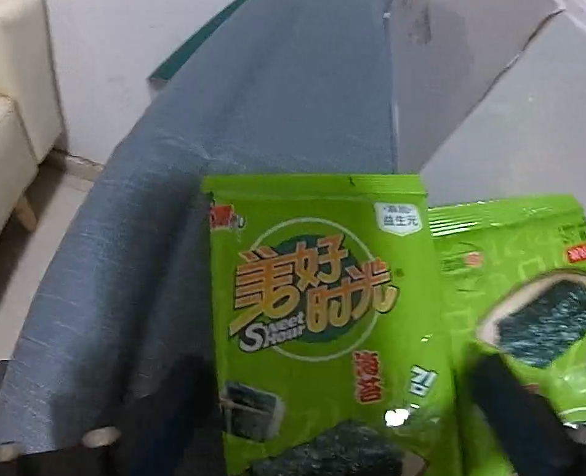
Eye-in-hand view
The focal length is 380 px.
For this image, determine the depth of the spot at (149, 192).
Somewhere near 14.5 centimeters.

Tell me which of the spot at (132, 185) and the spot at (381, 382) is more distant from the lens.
The spot at (132, 185) is farther.

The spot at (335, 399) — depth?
I'd say 9.5 centimeters.

